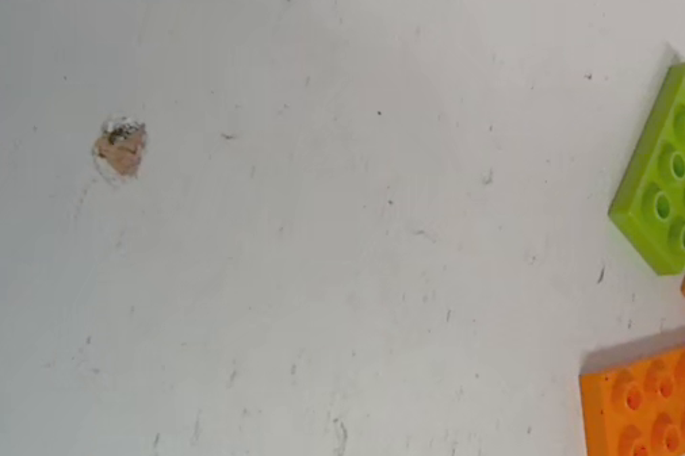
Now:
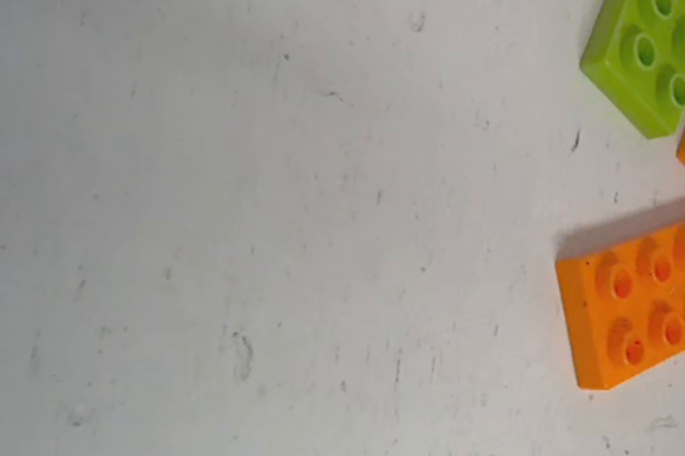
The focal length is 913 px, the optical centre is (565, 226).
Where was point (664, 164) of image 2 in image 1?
[670, 297]
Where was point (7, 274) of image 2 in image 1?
[184, 363]
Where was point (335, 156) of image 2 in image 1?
[417, 282]
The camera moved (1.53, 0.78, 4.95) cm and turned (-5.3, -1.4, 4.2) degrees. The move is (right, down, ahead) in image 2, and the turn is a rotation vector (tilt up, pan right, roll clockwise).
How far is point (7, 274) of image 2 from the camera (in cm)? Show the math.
Same point in image 1: (184, 363)
Lens distortion: small
Corrected for the turn = (184, 363) rotated by (5.3, 1.4, -4.2) degrees = (222, 303)
Disparity in x = 222 − 7 = 215 px
Pixels from centre = 222 − 565 = -343 px
Depth = (focal length × move right − pixels from centre × move ahead) ÷ disparity = (913 × 1.53 − (-343) × 4.95) ÷ 215 = (1396.89 − (-1697.85)) ÷ 215 = 3094.74 ÷ 215 = 14.4 cm
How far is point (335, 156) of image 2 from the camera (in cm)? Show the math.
Same point in image 1: (417, 282)
Lens distortion: small
Corrected for the turn = (417, 282) rotated by (5.3, 1.4, -4.2) degrees = (441, 207)
Disparity in x = 441 − 335 = 106 px
Pixels from centre = 441 − 565 = -124 px
Depth = (focal length × move right − pixels from centre × move ahead) ÷ disparity = (913 × 1.53 − (-124) × 4.95) ÷ 106 = (1396.89 − (-613.8)) ÷ 106 = 2010.69 ÷ 106 = 19.0 cm
